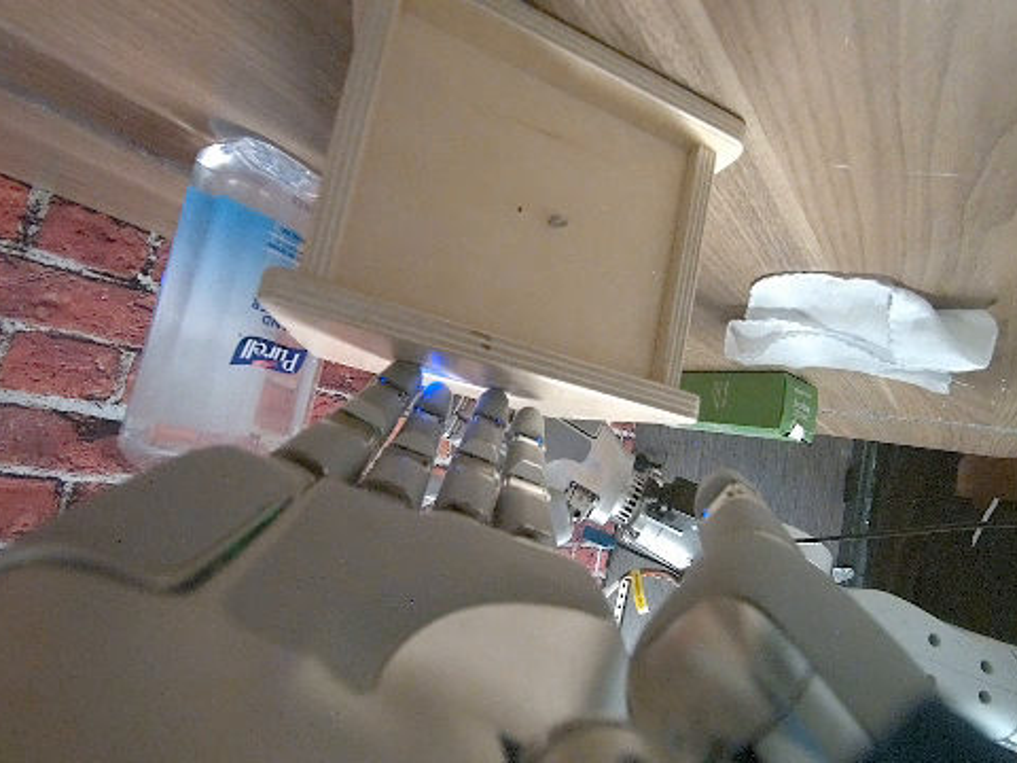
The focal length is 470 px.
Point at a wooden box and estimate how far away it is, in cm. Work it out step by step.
Pixel: (528, 157)
Opposite edges: (329, 157), (695, 249)
Span in pixels = √((695 - 329)² + (249 - 157)²) = 377 px
True span ≈ 12.5 cm
Distance from the camera = focal length × true span / span in pixels = 470 × 12.5 / 377 = 15.6 cm
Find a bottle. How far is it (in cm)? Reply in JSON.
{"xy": [227, 374], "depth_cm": 26.5}
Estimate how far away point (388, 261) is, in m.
0.134
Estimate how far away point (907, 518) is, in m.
1.668
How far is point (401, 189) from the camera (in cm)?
13.7
